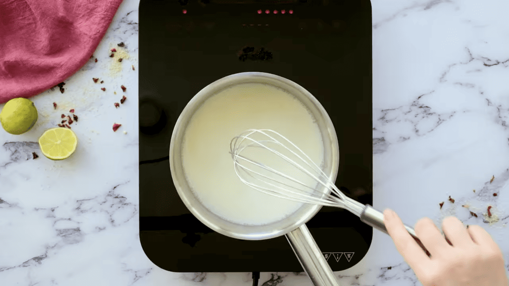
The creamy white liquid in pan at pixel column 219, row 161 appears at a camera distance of 0.59 m.
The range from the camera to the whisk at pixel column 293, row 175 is 0.59 m.
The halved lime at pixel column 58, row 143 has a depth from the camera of 0.66 m.
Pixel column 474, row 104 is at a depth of 0.67 m.
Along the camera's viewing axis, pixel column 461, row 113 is 0.67 m out.
